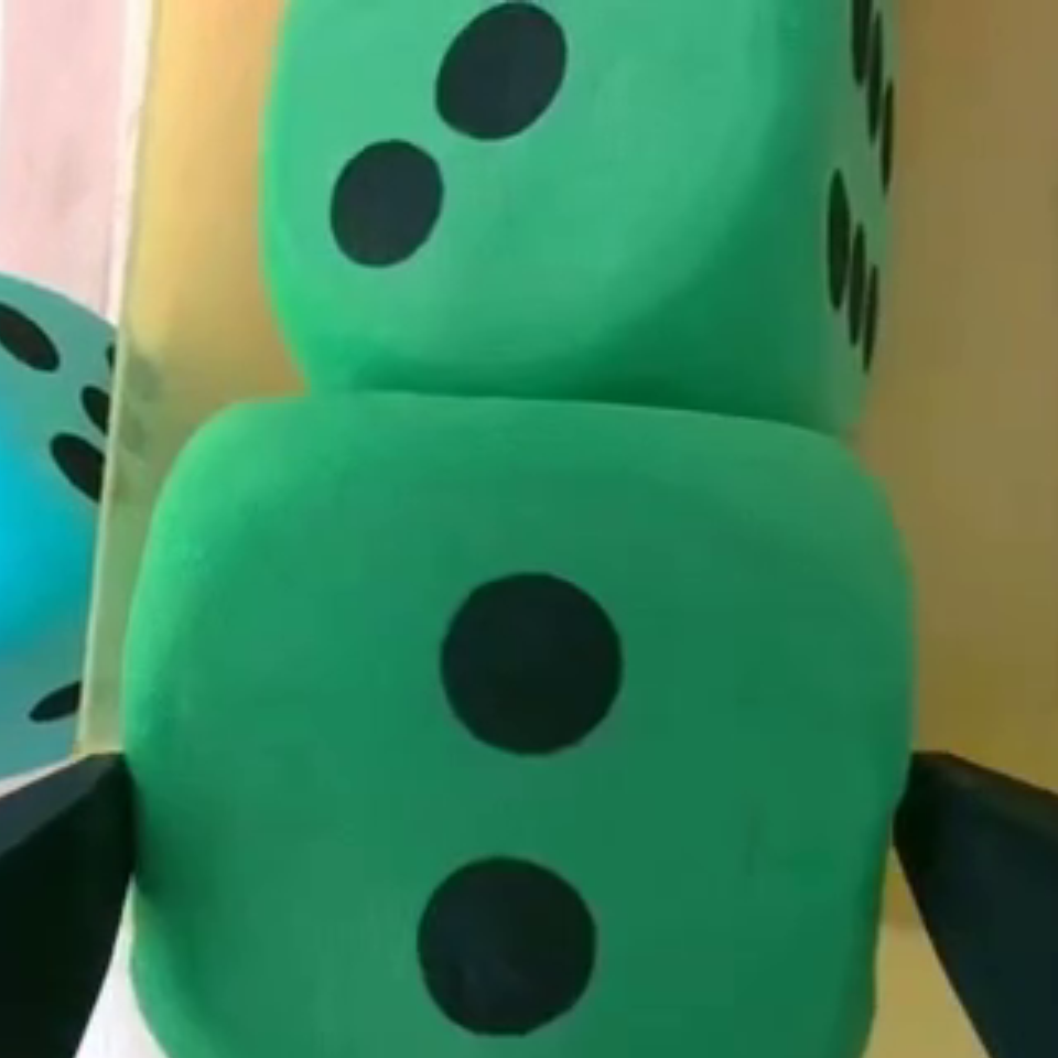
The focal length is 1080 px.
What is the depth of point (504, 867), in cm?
9.4
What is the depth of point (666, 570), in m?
0.09
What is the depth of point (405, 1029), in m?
0.10
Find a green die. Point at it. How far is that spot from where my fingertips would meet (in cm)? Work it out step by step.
Where the fingertips would meet: pixel (525, 793), depth ≈ 11.0 cm
Green die: pixel (517, 811), depth ≈ 9.4 cm
Ahead = object depth - fingertip depth = 9.4 - 11.0 = -1.6 cm
Right of the fingertips ≈ -0.2 cm
Down from the fingertips ≈ -0.1 cm
Total distance = sqrt(ahead^2 + right^2 + down^2) = sqrt((-1.6)^2 + (-0.2)^2 + (-0.1)^2) = 1.6 cm
